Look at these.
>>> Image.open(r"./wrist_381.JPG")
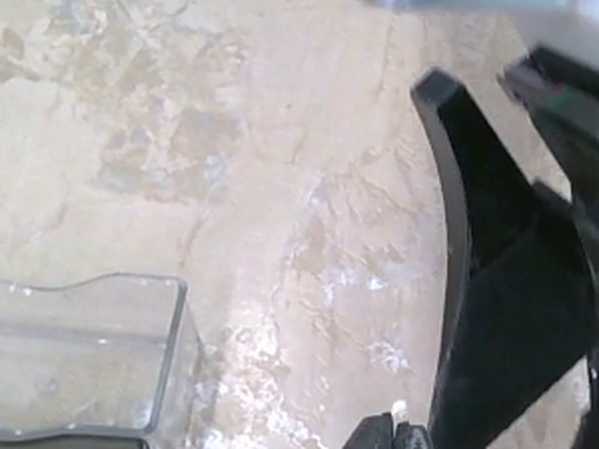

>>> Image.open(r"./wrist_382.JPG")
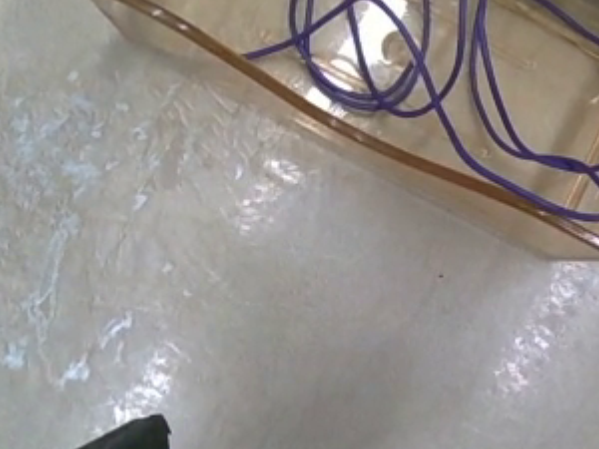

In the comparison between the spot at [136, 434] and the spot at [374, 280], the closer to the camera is the spot at [136, 434].
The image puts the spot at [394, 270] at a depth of 24.4 cm.
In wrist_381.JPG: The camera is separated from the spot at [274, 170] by 50.4 cm.
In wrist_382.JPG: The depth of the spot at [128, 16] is 23.9 cm.
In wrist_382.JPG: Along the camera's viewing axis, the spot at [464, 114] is 24.6 cm out.
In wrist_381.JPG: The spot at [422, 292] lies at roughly 45.2 cm from the camera.
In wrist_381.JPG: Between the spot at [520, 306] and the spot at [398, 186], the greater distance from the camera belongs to the spot at [398, 186].
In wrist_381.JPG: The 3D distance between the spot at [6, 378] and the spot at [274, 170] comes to 19.3 cm.
